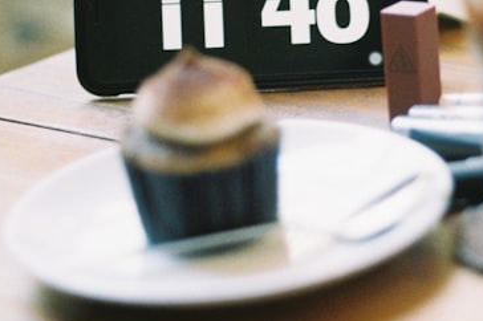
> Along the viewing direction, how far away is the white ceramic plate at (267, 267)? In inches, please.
31.2in
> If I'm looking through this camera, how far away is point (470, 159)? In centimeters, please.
87.1cm
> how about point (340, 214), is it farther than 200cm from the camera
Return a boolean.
False
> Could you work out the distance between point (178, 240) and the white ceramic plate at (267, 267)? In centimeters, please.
3.7cm
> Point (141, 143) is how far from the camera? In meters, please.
0.801m
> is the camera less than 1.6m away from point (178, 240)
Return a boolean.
True
